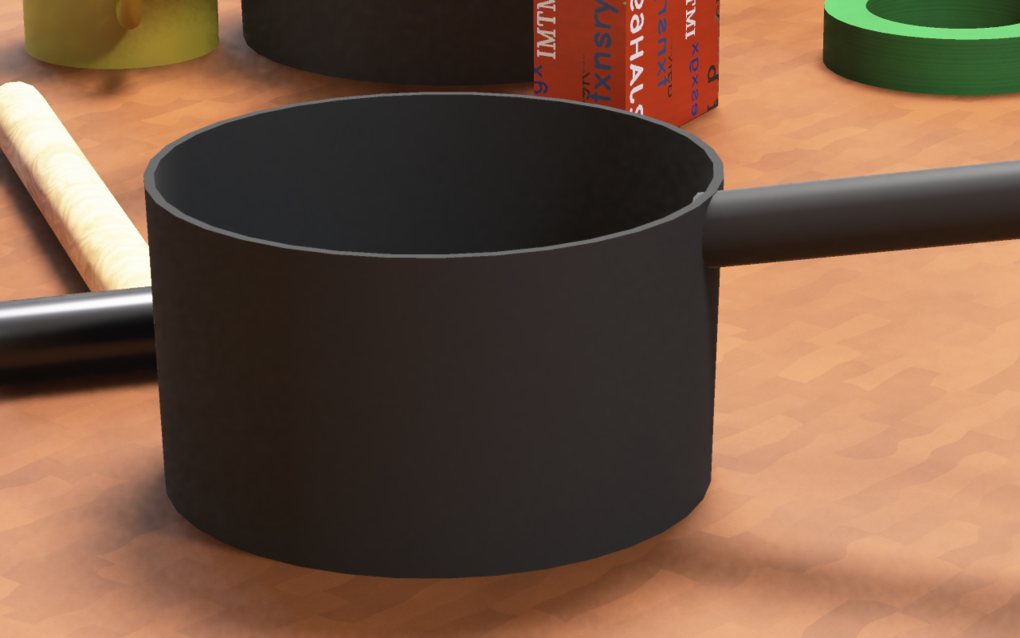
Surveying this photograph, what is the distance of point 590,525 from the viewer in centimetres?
96.6

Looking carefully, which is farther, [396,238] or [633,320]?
[396,238]

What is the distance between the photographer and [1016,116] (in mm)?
1405

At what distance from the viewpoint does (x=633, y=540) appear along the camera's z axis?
38.53 inches

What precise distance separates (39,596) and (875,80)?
1.976 feet

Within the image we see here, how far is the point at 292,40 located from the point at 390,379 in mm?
562

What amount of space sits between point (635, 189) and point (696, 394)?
3.78 inches

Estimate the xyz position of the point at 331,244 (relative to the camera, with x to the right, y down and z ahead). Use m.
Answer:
(-0.057, -0.024, 1.088)

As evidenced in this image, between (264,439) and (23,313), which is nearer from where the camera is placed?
(264,439)

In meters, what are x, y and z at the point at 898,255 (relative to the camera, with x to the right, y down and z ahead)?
(0.140, -0.023, 1.231)

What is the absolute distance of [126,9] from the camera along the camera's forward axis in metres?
1.446

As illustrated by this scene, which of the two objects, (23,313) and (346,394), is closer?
(346,394)

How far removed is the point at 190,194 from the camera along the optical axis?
104.0 cm

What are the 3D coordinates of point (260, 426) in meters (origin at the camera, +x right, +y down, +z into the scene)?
(-0.070, 0.030, 0.958)

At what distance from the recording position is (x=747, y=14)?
1.569 metres

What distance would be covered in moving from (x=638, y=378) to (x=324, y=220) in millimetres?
163

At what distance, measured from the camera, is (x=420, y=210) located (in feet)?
3.586

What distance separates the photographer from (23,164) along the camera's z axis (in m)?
1.287

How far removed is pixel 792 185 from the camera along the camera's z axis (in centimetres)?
97.3

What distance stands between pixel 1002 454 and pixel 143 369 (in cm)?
28.2

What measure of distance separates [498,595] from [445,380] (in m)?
0.062
